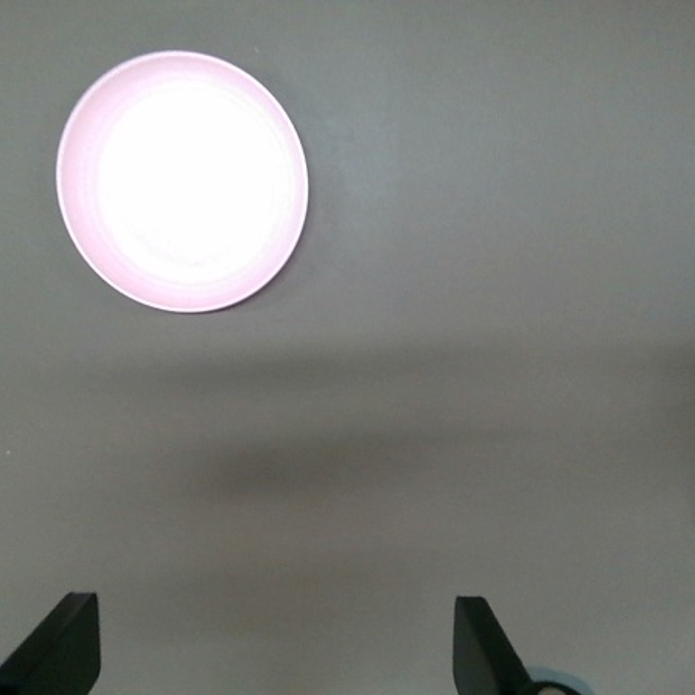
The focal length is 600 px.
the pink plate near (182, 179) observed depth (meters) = 0.487
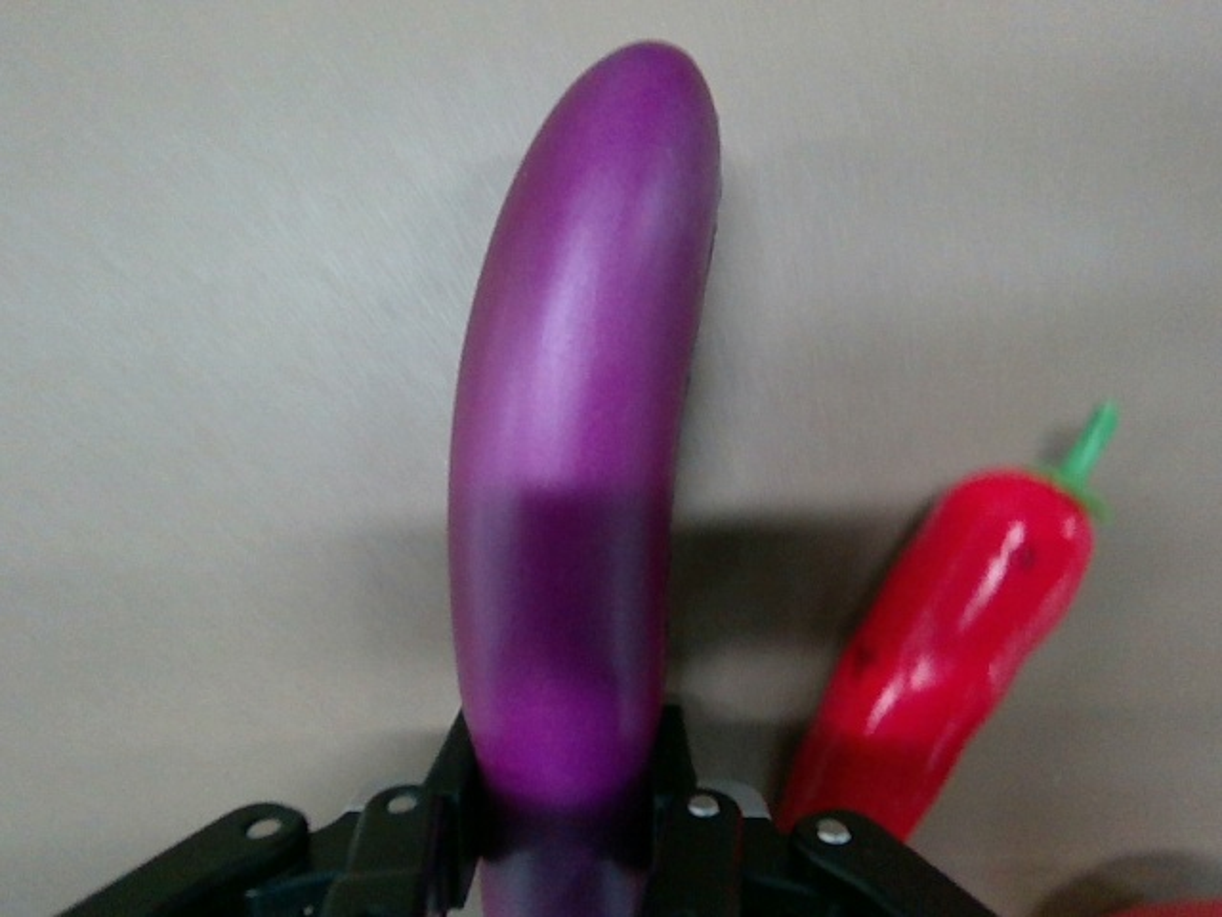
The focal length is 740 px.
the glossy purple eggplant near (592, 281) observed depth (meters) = 0.103
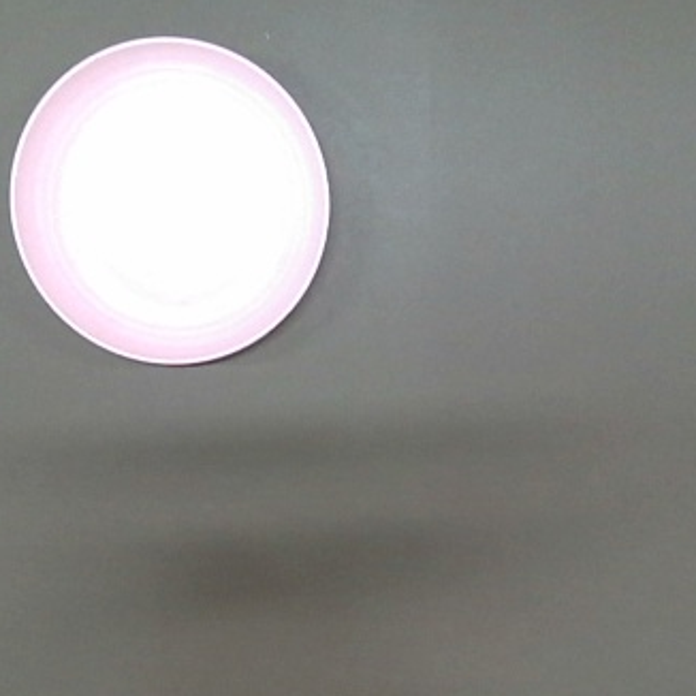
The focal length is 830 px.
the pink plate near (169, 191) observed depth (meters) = 0.525
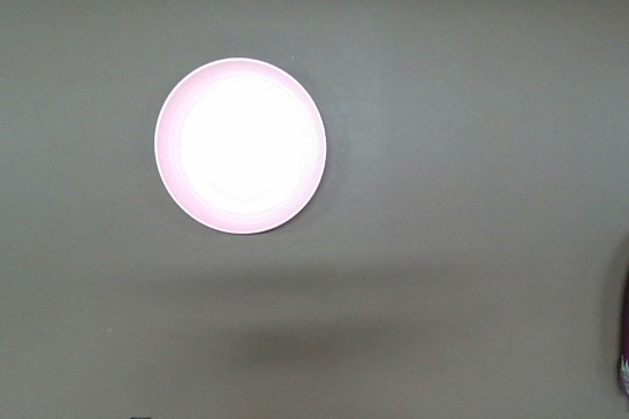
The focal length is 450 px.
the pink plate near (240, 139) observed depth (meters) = 0.527
